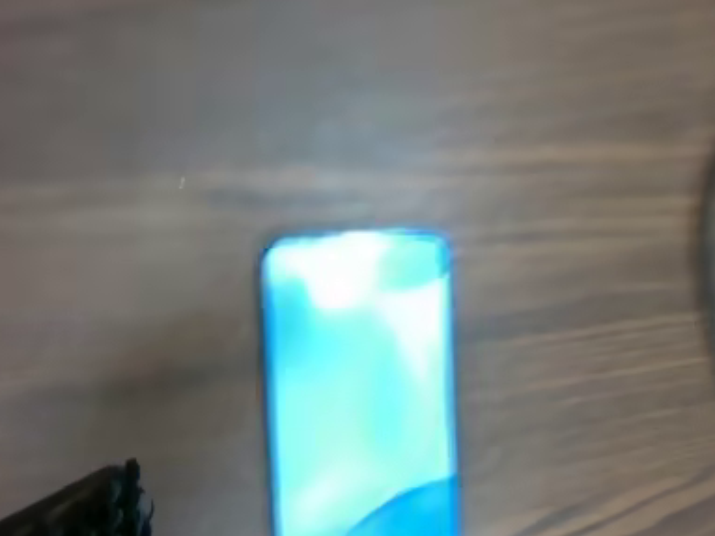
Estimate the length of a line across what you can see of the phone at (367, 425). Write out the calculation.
True span ≈ 7.7 cm
Endpoints: (266, 430), (456, 422)
Apparent span = sqrt((456 - 266)^2 + (430 - 422)^2) = 190 px
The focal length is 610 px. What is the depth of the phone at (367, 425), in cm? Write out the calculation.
Distance = focal length * true span / apparent span = 610 * 7.7 / 190 = 24.7 cm
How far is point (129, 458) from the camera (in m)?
0.229
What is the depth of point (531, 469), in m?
0.271
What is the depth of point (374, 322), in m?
0.246
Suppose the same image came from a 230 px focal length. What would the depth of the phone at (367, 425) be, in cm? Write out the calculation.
Distance = focal length * true span / apparent span = 230 * 7.7 / 190 = 9.3 cm
